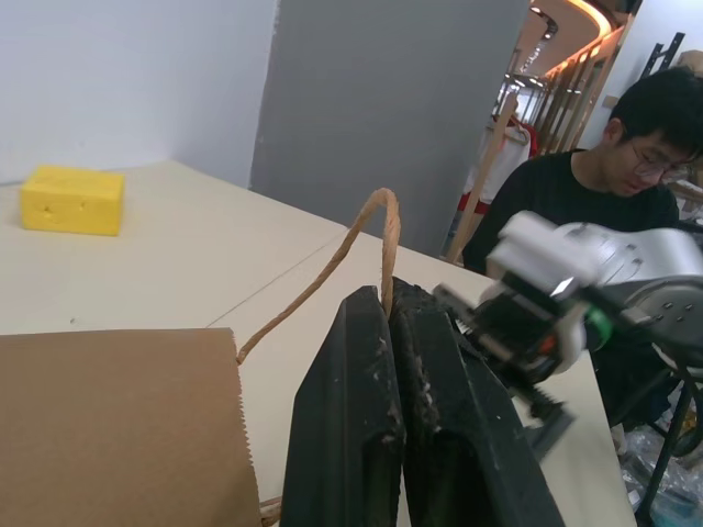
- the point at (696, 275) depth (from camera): 25.6 centimetres
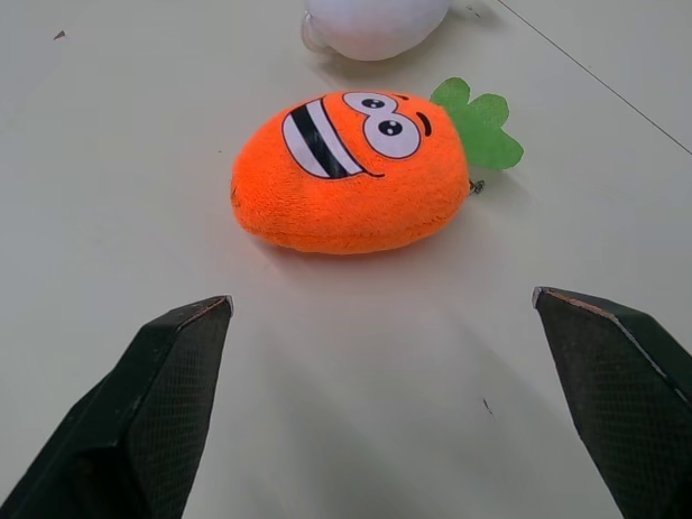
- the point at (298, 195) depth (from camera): 14.9 centimetres
